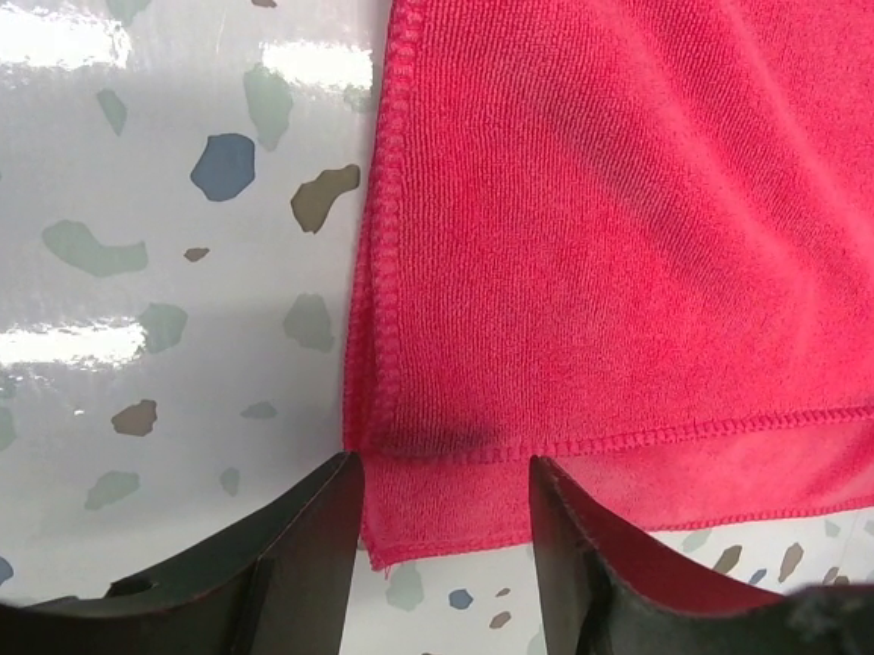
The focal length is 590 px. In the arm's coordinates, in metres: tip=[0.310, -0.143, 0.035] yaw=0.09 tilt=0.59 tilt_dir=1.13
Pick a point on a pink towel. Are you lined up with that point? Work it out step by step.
Pink towel: at (656, 246)
Spot straight below the gripper: (425, 436)
Gap right in the picture ≈ 0.070 m
Gap up in the picture ≈ 0.049 m
Picture right, in the arm's axes = (cos(yaw), sin(yaw)) = (cos(0.09), sin(0.09)) = (0.996, 0.090)
Picture up, in the arm's axes = (-sin(yaw), cos(yaw)) = (-0.090, 0.996)
Move = gap right * picture right + gap up * picture up = 0.070 * (0.996, 0.090) + 0.049 * (-0.090, 0.996) = (0.065, 0.055) m
Goal = tip + move = (0.310, -0.143) + (0.065, 0.055) = (0.375, -0.088) m
Distance to move = sqrt(0.065^2 + 0.055^2) = 0.085 m
Lined up (within 0.02 m)? 0.085 >= 0.02, so no
